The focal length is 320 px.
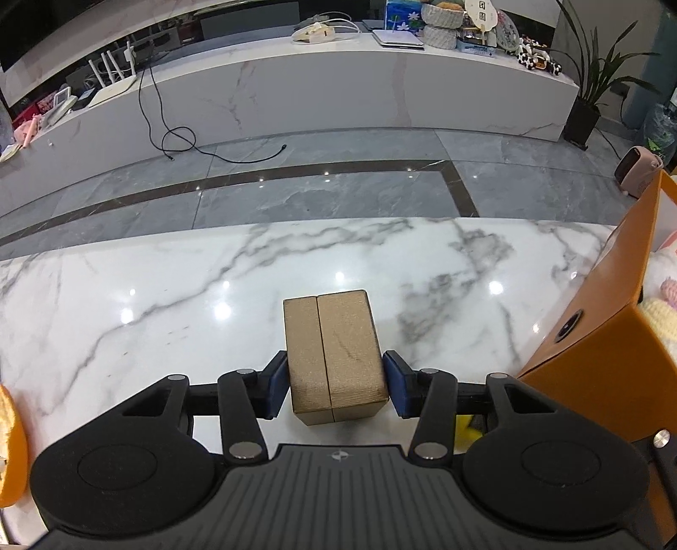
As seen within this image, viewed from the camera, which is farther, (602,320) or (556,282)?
(556,282)

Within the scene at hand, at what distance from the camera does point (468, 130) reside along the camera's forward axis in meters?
1.049

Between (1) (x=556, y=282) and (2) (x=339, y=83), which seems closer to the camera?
(1) (x=556, y=282)

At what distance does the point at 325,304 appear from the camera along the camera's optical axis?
0.475 ft

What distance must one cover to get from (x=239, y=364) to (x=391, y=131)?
3.451 ft

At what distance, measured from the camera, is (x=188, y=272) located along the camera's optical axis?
239 millimetres

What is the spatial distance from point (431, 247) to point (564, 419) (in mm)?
200

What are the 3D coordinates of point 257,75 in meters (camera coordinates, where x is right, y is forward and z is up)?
(-0.258, 0.813, 0.648)

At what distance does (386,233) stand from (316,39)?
3.139 ft

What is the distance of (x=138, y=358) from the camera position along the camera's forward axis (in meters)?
0.200

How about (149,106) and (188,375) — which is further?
(149,106)

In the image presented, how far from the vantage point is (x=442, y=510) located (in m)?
0.044

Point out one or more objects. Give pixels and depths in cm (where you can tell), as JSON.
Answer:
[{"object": "long white counter", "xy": [338, 93], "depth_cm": 90.9}, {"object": "tape measure", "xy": [466, 427]}, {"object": "white marble table", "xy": [149, 305], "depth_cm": 22.3}, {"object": "open orange bin", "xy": [610, 322], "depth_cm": 10.2}, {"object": "tan cardboard box", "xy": [334, 350], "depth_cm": 13.4}]

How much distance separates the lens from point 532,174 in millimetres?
932

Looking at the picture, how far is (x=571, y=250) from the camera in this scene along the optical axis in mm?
251

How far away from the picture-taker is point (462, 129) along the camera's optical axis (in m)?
1.050

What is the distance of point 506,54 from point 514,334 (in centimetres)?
127.4

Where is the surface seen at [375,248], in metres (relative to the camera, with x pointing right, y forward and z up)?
(0.028, 0.249, 0.026)
